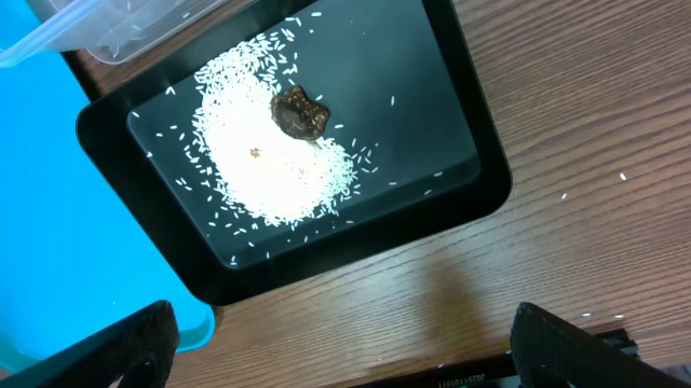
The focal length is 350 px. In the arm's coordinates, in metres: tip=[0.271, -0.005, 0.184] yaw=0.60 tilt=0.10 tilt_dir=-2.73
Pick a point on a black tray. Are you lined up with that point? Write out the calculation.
Black tray: pixel (428, 135)
Where the gripper would land: (367, 139)
Error right in the picture ≈ 0.045 m
Error up in the picture ≈ 0.004 m
Picture right, in the arm's axes = (cos(yaw), sin(yaw)) = (cos(0.60), sin(0.60)) = (0.825, 0.565)
Picture up, in the arm's axes = (-sin(yaw), cos(yaw)) = (-0.565, 0.825)
Move = error right × picture right + error up × picture up = 0.045 × (0.825, 0.565) + 0.004 × (-0.565, 0.825) = (0.035, 0.029) m
Target = tip + move = (0.271, -0.005) + (0.035, 0.029) = (0.306, 0.024) m
Length of the move = √(0.035² + 0.029²) = 0.045 m
Lined up (within 0.02 m)? 0.045 ≥ 0.02, so no
